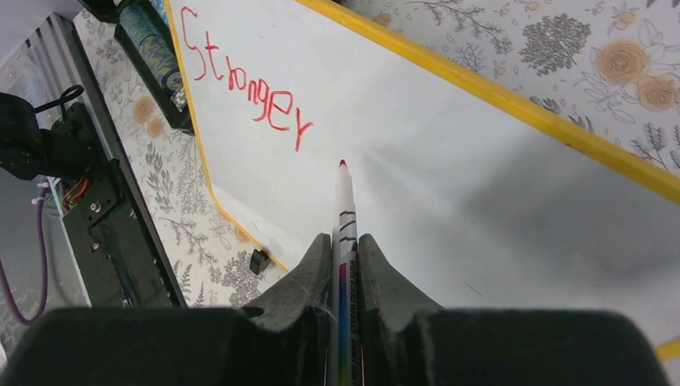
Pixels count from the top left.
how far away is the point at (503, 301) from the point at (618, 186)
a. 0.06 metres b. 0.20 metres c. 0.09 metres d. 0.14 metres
c.

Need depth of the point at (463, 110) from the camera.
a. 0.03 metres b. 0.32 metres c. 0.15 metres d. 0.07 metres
c.

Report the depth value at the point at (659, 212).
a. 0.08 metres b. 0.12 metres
b.

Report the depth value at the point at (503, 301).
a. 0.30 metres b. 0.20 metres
b.

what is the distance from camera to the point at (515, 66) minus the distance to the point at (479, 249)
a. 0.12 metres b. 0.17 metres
b.

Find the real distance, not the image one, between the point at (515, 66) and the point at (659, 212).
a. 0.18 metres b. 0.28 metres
b.

